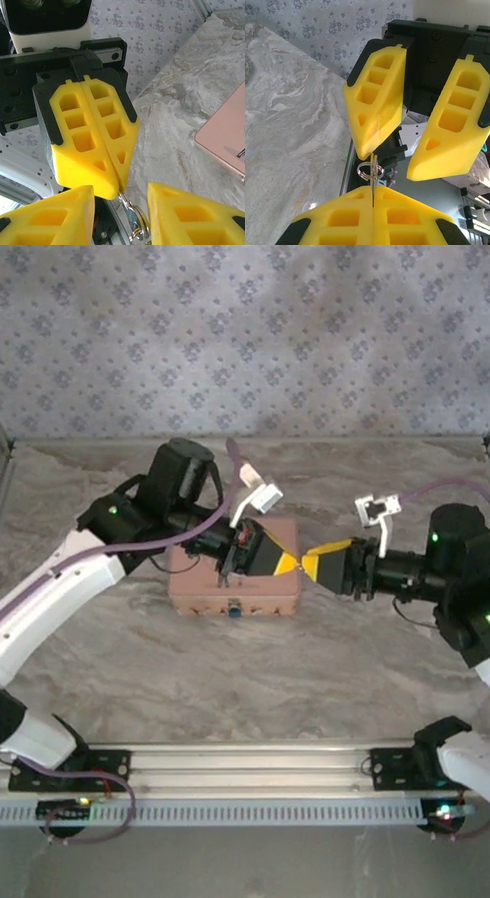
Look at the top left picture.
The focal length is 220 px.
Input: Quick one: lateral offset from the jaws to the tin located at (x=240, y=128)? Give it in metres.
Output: Right: 0.203 metres.
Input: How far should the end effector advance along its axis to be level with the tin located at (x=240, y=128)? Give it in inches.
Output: 9.7 inches.
